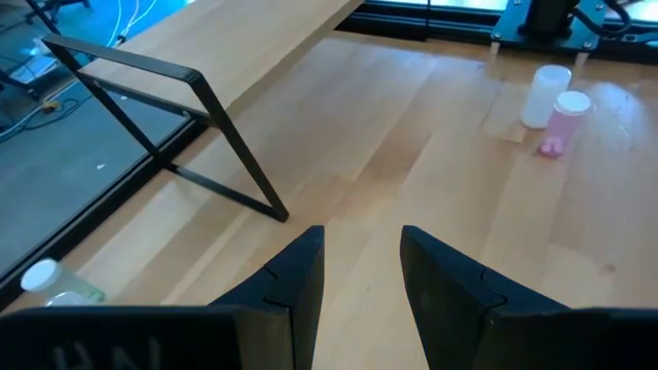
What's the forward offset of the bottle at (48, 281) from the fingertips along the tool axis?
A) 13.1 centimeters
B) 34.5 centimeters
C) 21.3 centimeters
A)
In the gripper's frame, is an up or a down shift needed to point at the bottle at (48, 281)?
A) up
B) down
B)
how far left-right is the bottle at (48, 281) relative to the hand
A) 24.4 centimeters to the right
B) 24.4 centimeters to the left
B)
